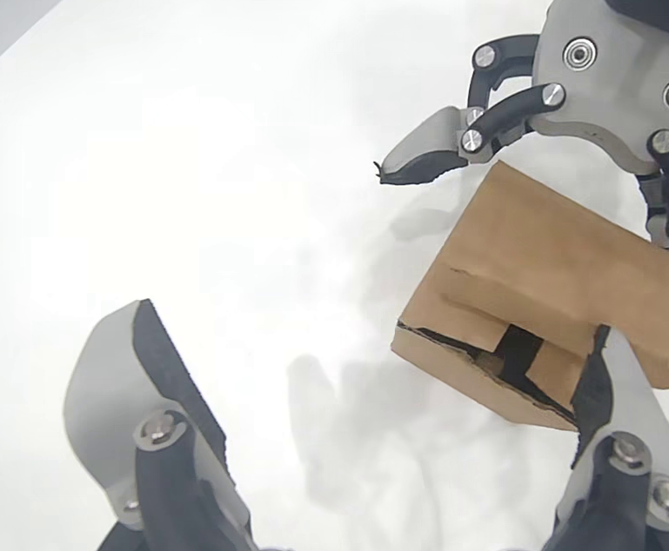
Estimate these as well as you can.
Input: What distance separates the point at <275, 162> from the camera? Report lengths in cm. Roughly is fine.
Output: 26
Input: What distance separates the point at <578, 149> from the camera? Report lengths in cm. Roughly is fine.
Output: 25
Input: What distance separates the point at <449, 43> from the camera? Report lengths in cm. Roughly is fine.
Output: 28
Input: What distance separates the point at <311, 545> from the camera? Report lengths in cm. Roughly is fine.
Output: 20
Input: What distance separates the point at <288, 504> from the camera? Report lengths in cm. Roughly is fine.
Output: 21
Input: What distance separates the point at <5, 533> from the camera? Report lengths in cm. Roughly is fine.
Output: 22
